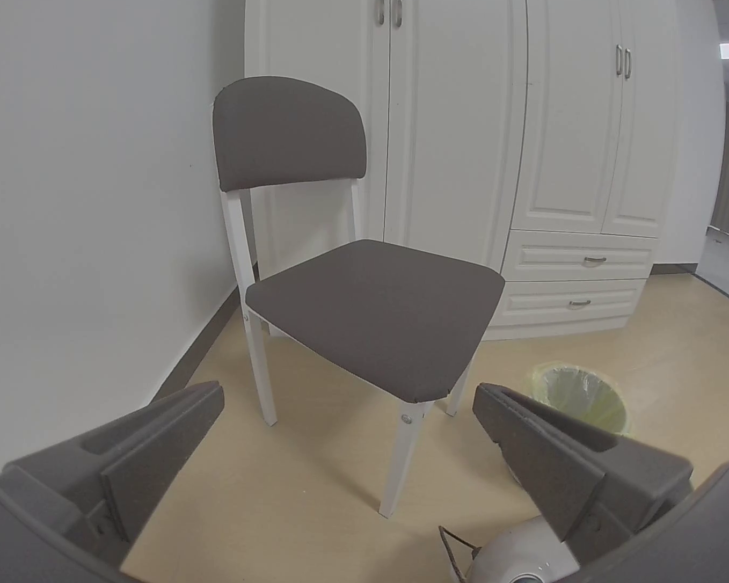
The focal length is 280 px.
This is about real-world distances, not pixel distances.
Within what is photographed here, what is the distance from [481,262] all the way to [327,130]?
62.3 centimetres

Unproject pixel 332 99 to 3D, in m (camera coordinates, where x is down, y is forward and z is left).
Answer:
(-0.413, 0.511, 0.066)

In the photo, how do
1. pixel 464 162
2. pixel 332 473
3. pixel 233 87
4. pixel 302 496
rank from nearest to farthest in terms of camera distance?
1. pixel 233 87
2. pixel 302 496
3. pixel 332 473
4. pixel 464 162

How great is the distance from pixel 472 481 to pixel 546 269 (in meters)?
0.710

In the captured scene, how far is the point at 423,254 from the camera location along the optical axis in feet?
2.040

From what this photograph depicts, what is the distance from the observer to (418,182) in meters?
0.736

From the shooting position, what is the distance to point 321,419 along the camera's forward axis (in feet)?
2.404

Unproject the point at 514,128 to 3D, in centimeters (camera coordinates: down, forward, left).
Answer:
(-45.0, 65.3, -43.6)

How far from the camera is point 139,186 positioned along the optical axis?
51.6 cm

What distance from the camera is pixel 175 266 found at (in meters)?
0.707

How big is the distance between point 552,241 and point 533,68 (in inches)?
21.49

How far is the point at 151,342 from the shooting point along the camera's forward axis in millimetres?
612

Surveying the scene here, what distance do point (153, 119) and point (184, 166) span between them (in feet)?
0.602

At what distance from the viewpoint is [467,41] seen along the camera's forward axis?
536mm

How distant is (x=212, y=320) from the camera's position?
0.940m

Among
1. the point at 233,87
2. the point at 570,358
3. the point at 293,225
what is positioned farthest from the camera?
the point at 570,358

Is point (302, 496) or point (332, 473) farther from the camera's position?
point (332, 473)

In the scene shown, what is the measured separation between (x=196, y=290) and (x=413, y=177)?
77.1cm

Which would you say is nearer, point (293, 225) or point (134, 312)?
point (134, 312)

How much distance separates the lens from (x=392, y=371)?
0.313 metres

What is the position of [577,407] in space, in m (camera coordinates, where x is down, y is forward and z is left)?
(0.284, 0.544, -0.495)

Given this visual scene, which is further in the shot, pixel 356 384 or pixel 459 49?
pixel 356 384

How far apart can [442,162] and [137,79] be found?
82.4 centimetres
